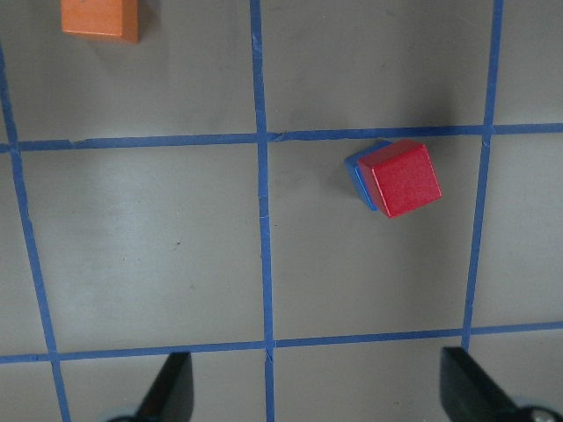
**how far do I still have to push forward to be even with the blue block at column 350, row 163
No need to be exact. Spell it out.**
twenty-six centimetres

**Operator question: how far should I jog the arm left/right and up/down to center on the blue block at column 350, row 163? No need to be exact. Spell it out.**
five centimetres to the right / eight centimetres up

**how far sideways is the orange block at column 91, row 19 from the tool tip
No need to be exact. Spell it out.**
seventeen centimetres to the left

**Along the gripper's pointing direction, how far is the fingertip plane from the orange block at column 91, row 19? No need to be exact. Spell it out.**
twenty centimetres

